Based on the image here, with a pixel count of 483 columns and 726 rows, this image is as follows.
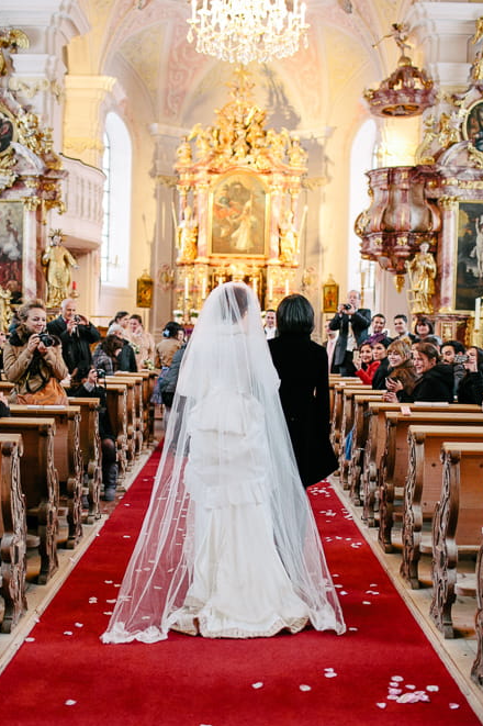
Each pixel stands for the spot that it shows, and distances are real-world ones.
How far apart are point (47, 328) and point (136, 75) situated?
50.4 feet

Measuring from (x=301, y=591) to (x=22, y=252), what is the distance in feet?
35.3

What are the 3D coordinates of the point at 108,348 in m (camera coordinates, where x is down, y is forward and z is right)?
(-0.14, 9.11, -1.30)

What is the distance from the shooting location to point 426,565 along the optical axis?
6182 millimetres

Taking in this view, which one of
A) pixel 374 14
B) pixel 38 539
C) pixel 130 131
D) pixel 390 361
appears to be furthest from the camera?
pixel 130 131

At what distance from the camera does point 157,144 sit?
23093 millimetres

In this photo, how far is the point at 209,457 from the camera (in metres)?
4.76

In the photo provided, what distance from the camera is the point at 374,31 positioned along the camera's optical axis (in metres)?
19.3

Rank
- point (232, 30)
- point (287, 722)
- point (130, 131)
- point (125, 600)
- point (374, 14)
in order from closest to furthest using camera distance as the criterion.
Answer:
point (287, 722), point (125, 600), point (232, 30), point (374, 14), point (130, 131)

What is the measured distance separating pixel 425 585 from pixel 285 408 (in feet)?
4.71

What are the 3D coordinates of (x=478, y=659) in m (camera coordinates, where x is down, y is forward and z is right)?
(1.28, 4.02, 1.02)

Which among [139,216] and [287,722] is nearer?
[287,722]

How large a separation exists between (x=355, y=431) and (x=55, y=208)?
383 inches

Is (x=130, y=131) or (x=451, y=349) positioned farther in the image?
(x=130, y=131)

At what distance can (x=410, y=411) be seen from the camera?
6740 mm

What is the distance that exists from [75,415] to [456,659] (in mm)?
3132

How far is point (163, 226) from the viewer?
2315cm

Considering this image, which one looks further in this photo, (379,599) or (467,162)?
(467,162)

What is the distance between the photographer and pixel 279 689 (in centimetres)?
387

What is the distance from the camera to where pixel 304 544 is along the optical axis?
4.97 metres

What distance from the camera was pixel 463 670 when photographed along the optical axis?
4142mm

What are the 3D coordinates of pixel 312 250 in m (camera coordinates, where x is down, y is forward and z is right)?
(-2.80, 23.31, 1.77)

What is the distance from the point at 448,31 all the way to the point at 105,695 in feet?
45.1
